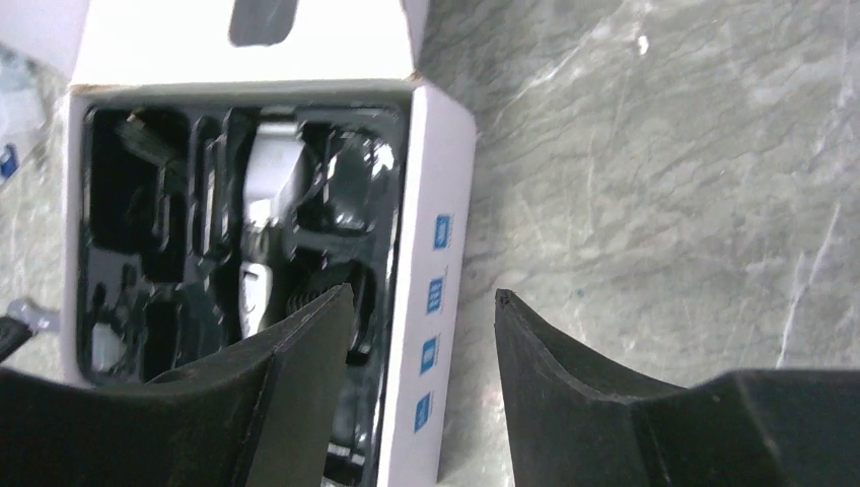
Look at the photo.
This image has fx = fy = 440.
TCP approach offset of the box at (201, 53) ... 145 millimetres.
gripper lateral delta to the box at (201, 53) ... Left by 122 millimetres.
